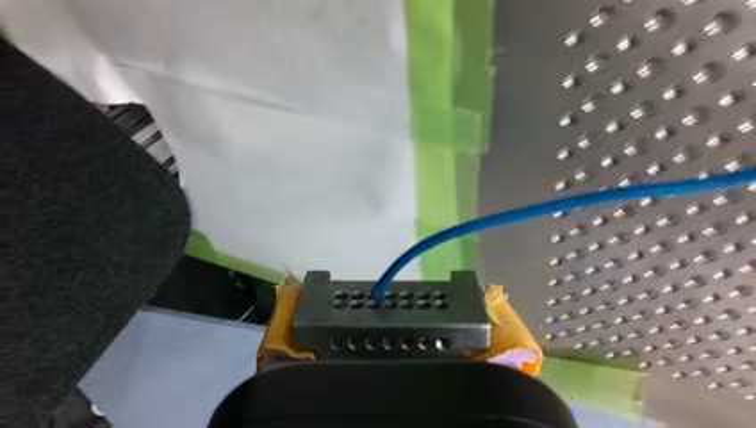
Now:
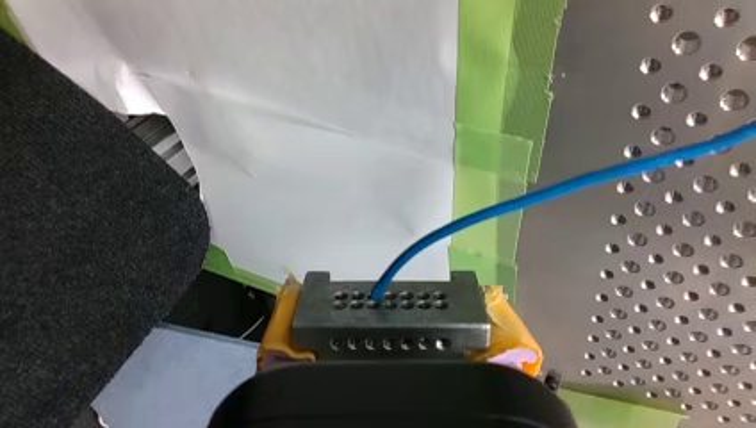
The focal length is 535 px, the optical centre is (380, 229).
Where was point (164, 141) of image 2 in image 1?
[144, 131]
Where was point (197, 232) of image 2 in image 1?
[177, 218]
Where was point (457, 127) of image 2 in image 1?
[412, 105]
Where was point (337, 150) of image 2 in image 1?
[306, 131]
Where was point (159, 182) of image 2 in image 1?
[140, 170]
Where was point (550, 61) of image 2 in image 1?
[489, 38]
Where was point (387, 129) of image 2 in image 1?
[350, 108]
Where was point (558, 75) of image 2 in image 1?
[498, 50]
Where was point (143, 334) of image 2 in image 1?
[129, 315]
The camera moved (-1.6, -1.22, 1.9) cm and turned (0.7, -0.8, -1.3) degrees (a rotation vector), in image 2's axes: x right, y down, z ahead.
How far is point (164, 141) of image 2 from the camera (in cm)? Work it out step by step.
In image 1: (144, 131)
Lens distortion: small
Without the rotation = (144, 131) rotated by (-0.7, 0.8, 1.3) degrees = (156, 133)
Disparity in x = 156 - 164 = -8 px, too small to triangulate
Depth by eye ≈ 47.2 cm
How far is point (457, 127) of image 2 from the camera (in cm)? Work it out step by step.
In image 1: (412, 105)
Lens distortion: small
Without the rotation = (412, 105) rotated by (-0.7, 0.8, 1.3) degrees = (422, 113)
Disparity in x = 422 - 457 = -35 px
Pixels from centre = 422 - 380 = 42 px
Depth = (focal length * move right - pixels from centre * move ahead) / disparity = (535 * (-1.6) - 42 * 1.9) / (-35) = (-856 - 79.8) / (-35) = -935.8 / (-35) = 26.7 cm
